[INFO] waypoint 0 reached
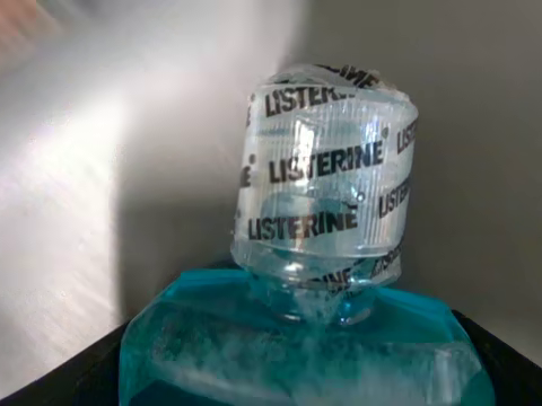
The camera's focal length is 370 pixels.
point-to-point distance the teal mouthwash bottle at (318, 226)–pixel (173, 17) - 70 mm
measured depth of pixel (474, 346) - 72 mm
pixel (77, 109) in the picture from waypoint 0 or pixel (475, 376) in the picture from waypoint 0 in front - pixel (475, 376) in the picture from waypoint 0
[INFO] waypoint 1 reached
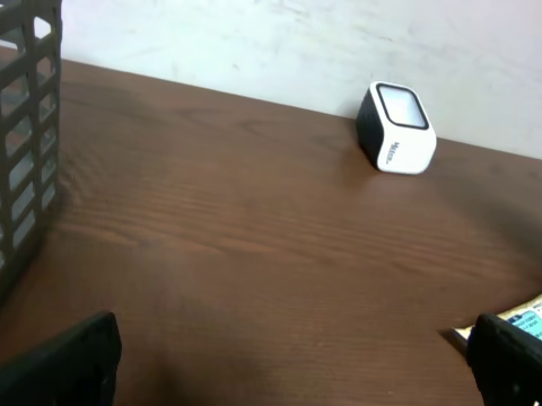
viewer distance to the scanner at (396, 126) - 478 mm
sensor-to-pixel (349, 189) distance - 450 mm
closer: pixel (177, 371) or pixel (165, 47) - pixel (177, 371)
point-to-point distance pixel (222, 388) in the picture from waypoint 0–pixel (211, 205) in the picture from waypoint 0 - 51 mm
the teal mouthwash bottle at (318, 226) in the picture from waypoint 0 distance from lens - 75 mm
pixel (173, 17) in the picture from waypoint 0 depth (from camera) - 100 mm
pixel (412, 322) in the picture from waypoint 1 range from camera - 311 mm
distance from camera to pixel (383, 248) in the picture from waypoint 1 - 378 mm
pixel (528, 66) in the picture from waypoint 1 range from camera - 582 mm
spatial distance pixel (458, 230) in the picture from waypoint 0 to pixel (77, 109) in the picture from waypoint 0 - 114 mm
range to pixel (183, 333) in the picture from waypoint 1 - 257 mm
